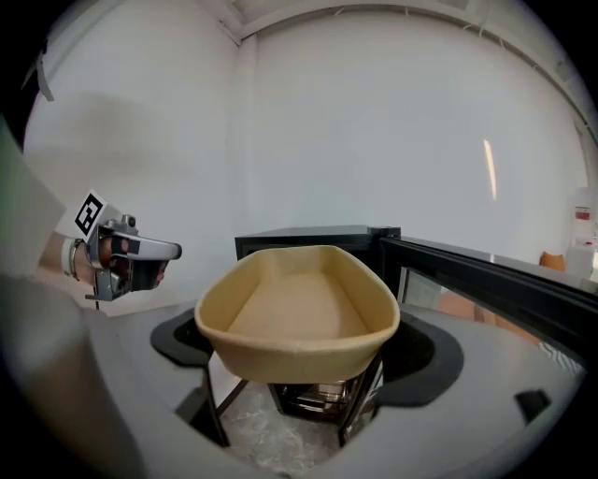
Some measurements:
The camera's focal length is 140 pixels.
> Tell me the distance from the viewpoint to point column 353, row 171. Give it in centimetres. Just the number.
56.2
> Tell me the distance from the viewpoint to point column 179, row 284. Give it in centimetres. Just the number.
45.4
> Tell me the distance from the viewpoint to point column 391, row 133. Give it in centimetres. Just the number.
47.5
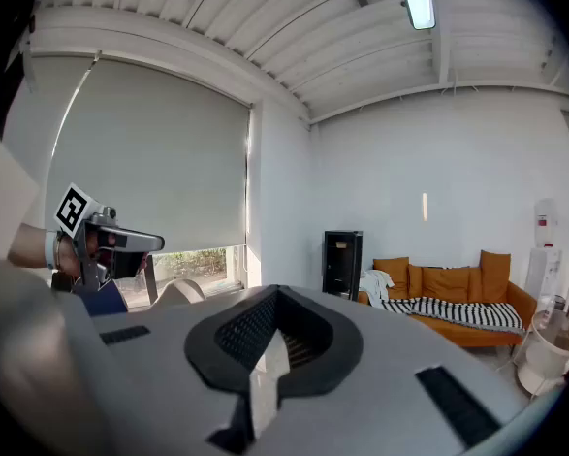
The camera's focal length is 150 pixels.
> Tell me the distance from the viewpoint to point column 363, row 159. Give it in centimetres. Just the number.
163.6
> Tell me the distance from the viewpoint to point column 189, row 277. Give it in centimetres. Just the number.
129.5
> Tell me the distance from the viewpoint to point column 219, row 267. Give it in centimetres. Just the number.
155.1
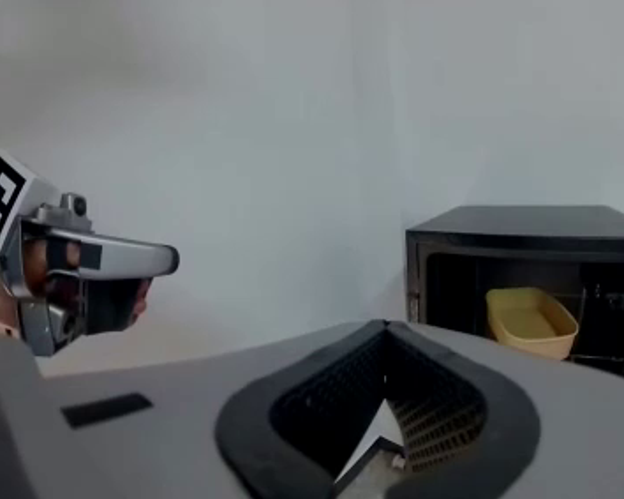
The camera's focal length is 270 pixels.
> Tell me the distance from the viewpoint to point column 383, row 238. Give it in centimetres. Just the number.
79.1
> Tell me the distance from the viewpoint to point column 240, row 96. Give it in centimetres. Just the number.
52.7
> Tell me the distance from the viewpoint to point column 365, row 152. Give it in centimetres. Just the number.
76.6
